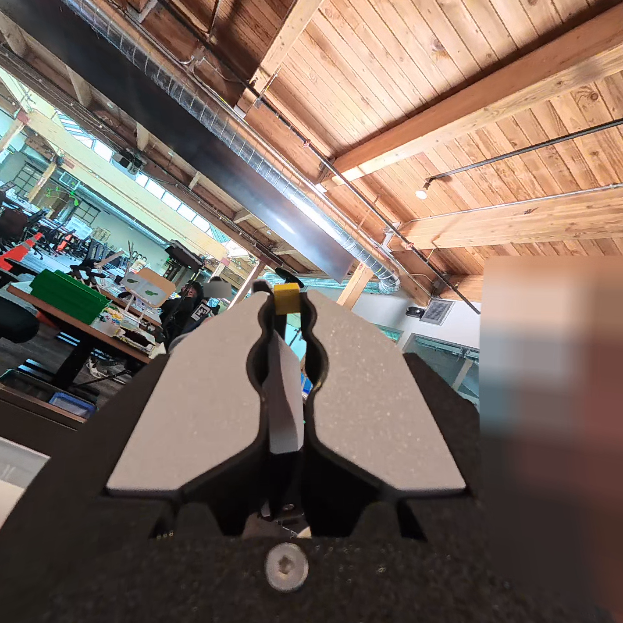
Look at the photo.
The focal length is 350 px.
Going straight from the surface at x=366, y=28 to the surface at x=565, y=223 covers 7.3 ft.
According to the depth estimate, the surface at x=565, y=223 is 10.2 ft from the camera.
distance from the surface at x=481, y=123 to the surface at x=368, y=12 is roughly 3.7 ft
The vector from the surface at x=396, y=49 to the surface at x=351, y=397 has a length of 11.1 ft.
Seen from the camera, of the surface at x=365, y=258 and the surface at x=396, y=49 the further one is the surface at x=365, y=258.
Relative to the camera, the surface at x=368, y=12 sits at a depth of 8.5 ft.
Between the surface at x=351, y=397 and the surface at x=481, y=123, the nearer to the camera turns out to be the surface at x=351, y=397.
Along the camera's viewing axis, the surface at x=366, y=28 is 8.9 ft out.
